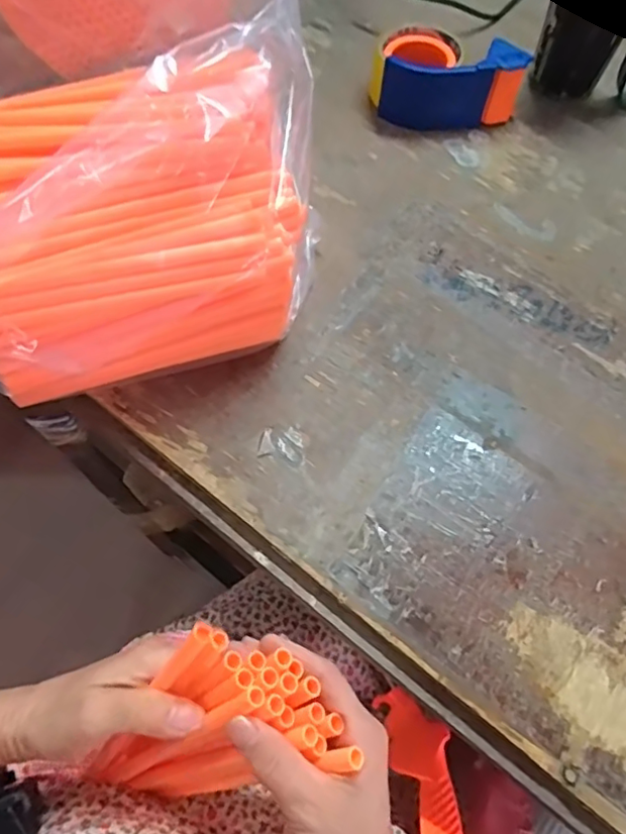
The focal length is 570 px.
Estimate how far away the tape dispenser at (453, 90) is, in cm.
56.7
